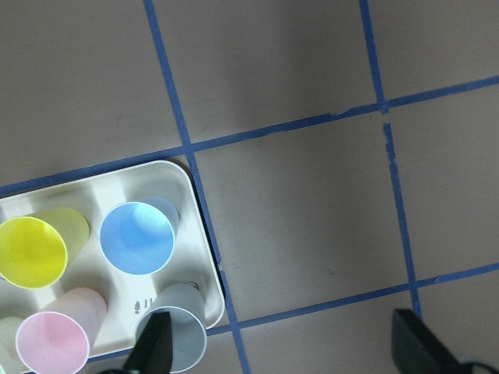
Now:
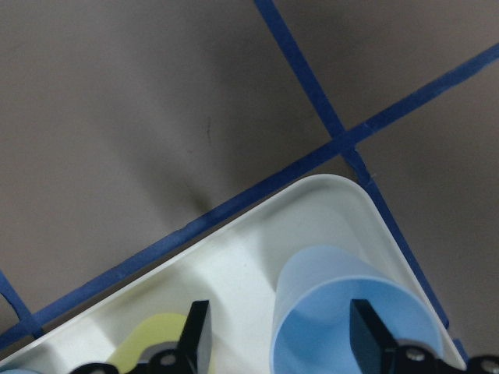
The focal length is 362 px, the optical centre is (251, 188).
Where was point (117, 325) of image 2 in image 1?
[41, 207]
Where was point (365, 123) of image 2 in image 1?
[202, 142]
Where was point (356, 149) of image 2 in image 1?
[194, 154]
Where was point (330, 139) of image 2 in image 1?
[182, 145]
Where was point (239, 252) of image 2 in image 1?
[118, 188]
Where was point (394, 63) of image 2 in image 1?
[225, 117]
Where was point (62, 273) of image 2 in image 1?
[19, 170]
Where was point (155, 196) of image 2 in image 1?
[81, 145]
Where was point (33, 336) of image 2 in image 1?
out of view
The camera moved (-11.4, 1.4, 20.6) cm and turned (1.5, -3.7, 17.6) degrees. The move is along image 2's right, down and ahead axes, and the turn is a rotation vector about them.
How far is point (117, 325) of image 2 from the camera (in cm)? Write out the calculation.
In image 1: (41, 207)
Lens distortion: small
Corrected for the turn = (41, 207) rotated by (-1.5, 3.7, -17.6) degrees = (86, 273)
Parallax in y = 273 - 325 = -52 px
Pixels from centre = 273 - 188 = 85 px
Depth = (focal length × move down - pixels from centre × move ahead) / parallax = (362 × 1.4 - 85 × 20.6) / (-52) = (506.8 - 1751) / (-52) = -1244.2 / (-52) = 23.9 cm
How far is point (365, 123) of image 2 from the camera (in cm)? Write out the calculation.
In image 1: (202, 142)
Lens distortion: small
Corrected for the turn = (202, 142) rotated by (-1.5, 3.7, -17.6) degrees = (215, 165)
Parallax in x = 215 - 365 = -150 px
Pixels from centre = 215 - 251 = -36 px
Depth = (focal length × move right - pixels from centre × move ahead) / parallax = (362 × (-11.4) - (-36) × 20.6) / (-150) = (-4126.8 - (-741.6)) / (-150) = -3385.2 / (-150) = 22.6 cm
